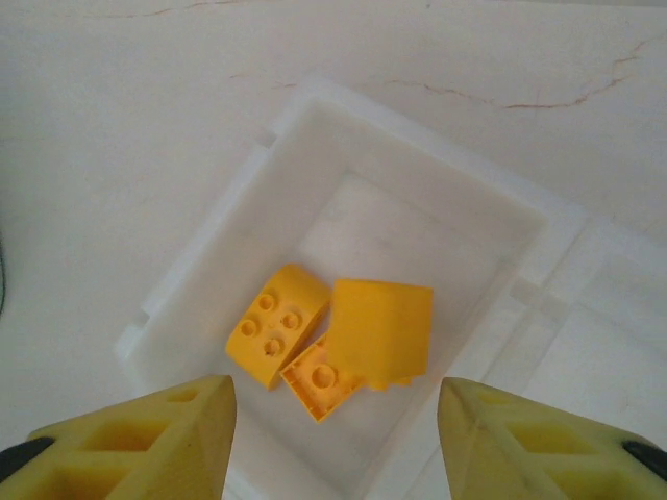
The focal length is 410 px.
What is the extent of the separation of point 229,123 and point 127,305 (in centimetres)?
13.2

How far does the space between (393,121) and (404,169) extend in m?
0.025

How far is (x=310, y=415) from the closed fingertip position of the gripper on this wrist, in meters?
0.114

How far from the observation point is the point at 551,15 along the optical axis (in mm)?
230

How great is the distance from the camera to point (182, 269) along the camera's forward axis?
0.164 m

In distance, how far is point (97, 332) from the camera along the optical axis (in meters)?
0.254

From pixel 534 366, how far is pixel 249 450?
5.38 inches

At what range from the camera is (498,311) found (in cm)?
13.2

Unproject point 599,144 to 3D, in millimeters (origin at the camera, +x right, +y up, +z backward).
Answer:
(138, 54, -208)

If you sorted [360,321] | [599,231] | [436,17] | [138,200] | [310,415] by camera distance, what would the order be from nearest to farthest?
[599,231] → [360,321] → [310,415] → [436,17] → [138,200]

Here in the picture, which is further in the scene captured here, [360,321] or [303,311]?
[303,311]

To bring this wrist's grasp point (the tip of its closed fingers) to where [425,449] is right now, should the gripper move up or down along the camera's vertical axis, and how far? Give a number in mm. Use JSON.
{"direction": "down", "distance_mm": 29}

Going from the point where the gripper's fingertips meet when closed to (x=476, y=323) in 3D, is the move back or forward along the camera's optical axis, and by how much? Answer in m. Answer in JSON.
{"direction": "forward", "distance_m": 0.045}

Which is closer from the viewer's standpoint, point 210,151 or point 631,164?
point 631,164

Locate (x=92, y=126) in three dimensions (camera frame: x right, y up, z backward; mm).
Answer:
(-170, 88, -288)

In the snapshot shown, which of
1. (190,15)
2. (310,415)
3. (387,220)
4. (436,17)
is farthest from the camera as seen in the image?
(190,15)

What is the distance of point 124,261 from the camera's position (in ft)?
0.853

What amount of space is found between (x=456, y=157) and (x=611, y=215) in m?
0.109

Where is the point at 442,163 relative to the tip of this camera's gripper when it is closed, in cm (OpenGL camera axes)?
(3.9, 6.5, -5.3)

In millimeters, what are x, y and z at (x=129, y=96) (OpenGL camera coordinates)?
(-142, 108, -286)

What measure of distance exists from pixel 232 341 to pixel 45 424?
0.146 m

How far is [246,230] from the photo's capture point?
179mm

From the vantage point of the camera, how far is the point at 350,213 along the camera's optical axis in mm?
229

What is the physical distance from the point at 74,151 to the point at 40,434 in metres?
0.279

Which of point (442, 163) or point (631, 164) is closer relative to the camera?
point (442, 163)

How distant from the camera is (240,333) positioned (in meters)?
0.206

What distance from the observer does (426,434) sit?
0.129 m
